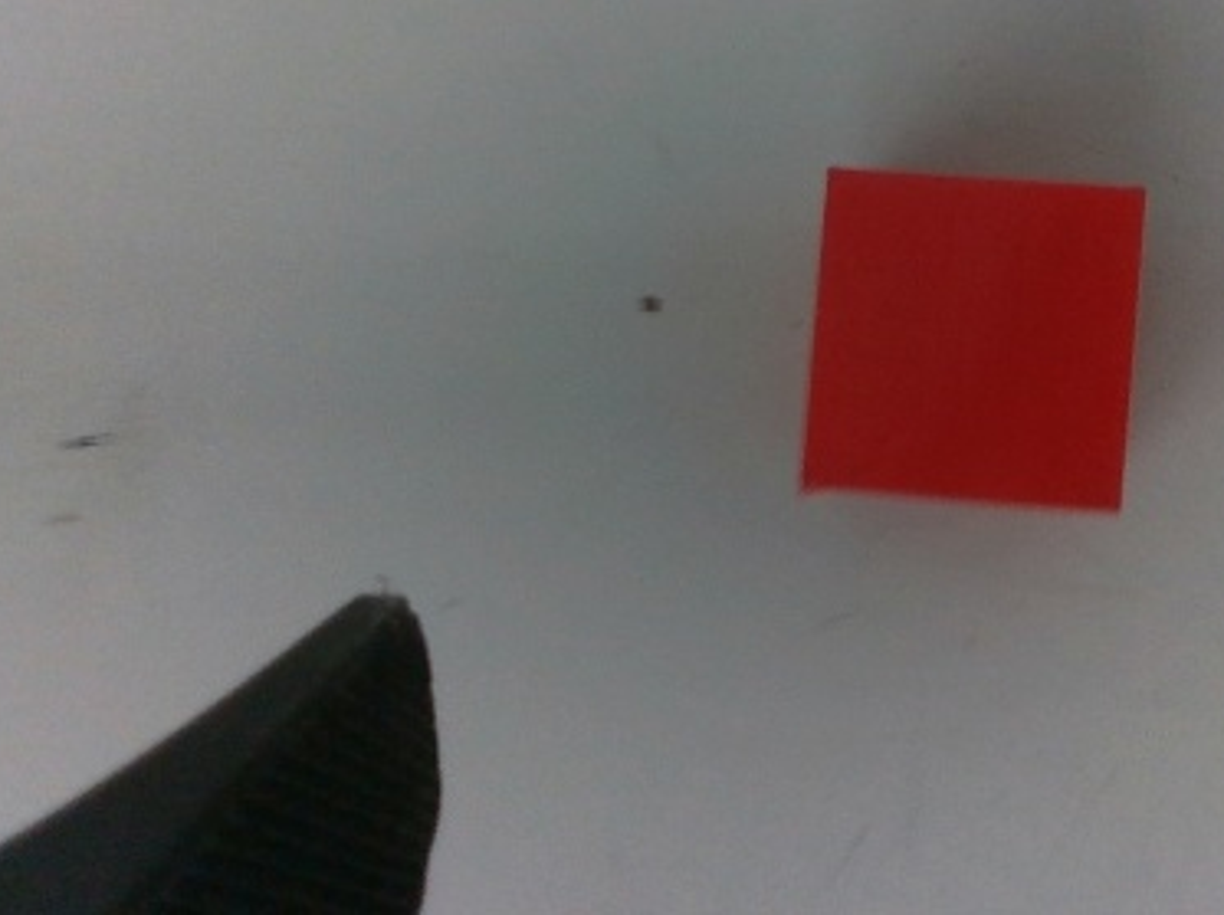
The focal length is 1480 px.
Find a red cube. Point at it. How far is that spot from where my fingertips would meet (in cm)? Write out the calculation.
Where the fingertips would meet: pixel (884, 717), depth ≈ 11.9 cm
Red cube: pixel (972, 362), depth ≈ 22.4 cm
Ahead = object depth − fingertip depth = 22.4 − 11.9 = 10.5 cm
Right of the fingertips ≈ 1.9 cm
Down from the fingertips ≈ -2.5 cm
Distance = √(ahead² + right² + down²) = √(10.5² + 1.9² + (-2.5)²) = 11.0 cm
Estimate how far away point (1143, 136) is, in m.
0.279
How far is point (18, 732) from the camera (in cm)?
29.8
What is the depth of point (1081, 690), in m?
0.279
